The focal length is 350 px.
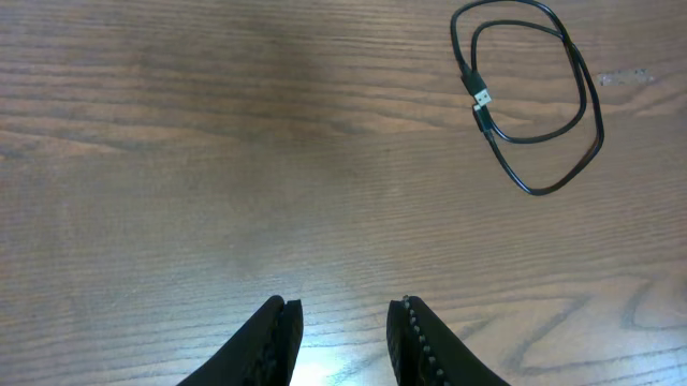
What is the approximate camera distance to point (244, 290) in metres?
0.271

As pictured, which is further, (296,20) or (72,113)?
(296,20)

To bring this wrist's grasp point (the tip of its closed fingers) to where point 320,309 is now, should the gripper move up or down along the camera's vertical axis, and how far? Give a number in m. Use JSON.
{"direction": "down", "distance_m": 0.060}

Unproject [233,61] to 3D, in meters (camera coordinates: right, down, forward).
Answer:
(-0.095, -0.111, 0.291)

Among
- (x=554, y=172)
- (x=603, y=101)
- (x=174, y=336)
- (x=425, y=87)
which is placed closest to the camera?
(x=174, y=336)

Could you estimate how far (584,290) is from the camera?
0.343m

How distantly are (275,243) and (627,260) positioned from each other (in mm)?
361

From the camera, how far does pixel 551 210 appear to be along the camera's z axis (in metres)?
0.346

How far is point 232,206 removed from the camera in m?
0.277

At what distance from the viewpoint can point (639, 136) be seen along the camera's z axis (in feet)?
1.264

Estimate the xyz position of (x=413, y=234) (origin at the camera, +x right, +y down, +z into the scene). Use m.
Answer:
(0.060, 0.036, 0.309)

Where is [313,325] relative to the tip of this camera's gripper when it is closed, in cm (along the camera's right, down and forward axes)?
(-2.5, 7.2, 18.4)

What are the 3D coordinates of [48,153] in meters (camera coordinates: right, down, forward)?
(-0.216, -0.029, 0.251)

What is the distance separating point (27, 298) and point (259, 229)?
0.529ft

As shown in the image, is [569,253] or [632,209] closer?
[569,253]

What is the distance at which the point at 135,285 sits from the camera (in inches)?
9.99

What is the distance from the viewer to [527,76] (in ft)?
1.182

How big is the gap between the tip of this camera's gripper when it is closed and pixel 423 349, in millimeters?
28

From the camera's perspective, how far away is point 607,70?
0.387 metres

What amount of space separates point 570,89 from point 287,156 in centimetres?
31.2

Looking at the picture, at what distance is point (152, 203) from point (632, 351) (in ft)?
1.537

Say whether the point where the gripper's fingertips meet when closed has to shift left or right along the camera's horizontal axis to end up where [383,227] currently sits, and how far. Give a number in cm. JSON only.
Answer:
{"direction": "right", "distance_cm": 3.3}

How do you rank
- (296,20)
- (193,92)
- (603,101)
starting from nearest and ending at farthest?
(193,92) < (296,20) < (603,101)

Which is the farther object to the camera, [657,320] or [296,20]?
[657,320]

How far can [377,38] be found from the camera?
1.068 feet

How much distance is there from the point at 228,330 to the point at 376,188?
16.5 centimetres

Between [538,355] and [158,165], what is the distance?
0.372 m
